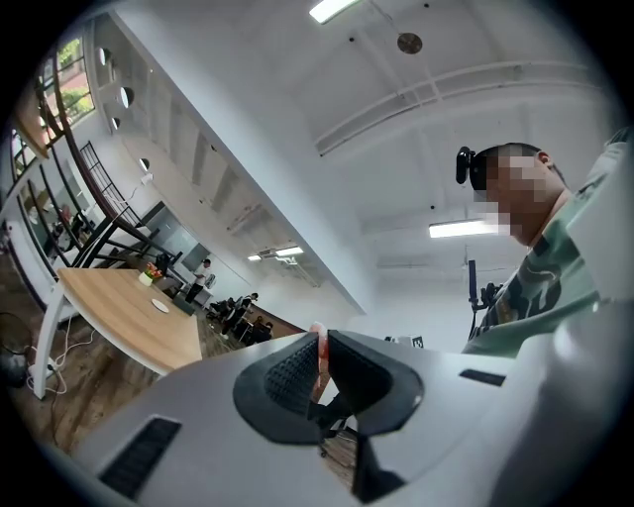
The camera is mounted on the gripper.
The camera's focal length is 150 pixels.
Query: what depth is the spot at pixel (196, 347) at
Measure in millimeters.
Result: 716 mm
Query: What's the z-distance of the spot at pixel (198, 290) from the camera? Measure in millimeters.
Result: 3526 mm
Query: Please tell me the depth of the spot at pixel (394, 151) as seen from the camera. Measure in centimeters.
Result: 164.6 cm
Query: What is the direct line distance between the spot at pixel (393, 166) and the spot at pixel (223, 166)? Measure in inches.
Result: 173.9 in
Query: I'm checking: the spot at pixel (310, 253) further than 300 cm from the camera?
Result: no
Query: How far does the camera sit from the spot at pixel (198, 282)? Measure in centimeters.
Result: 346.4 cm
